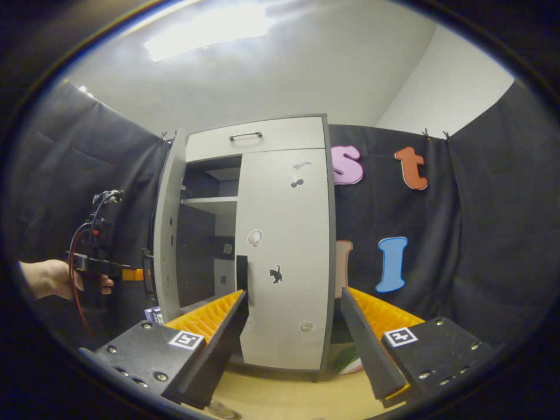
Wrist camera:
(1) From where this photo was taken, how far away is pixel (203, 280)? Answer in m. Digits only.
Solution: 0.674
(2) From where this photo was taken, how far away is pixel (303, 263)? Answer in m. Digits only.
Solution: 0.446
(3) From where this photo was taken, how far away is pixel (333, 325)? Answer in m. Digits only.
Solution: 0.711
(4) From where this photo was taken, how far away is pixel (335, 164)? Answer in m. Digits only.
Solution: 0.842
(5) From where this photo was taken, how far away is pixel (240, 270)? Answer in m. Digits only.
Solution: 0.446
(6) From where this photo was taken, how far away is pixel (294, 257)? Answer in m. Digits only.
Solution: 0.454
